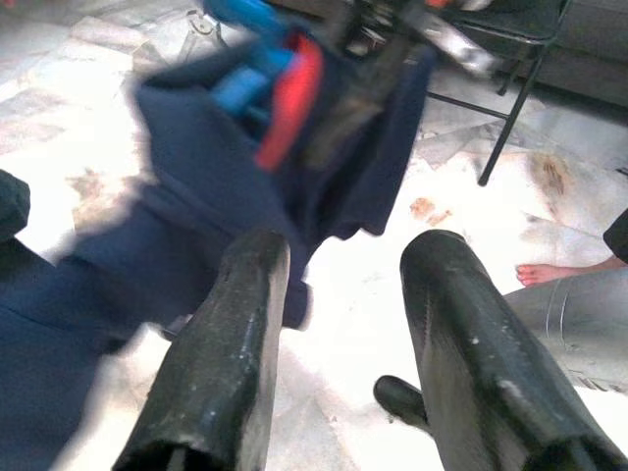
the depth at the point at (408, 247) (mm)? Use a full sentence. The point at (408, 247) has a depth from the camera of 99 mm.
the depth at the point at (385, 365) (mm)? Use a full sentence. The point at (385, 365) has a depth from the camera of 816 mm.
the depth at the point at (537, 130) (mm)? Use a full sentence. The point at (537, 130) has a depth from the camera of 1253 mm.
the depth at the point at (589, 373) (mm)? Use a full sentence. The point at (589, 373) has a depth from the camera of 318 mm.
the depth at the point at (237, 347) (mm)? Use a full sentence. The point at (237, 347) has a depth from the camera of 58 mm.
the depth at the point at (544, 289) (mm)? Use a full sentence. The point at (544, 289) has a depth from the camera of 351 mm.
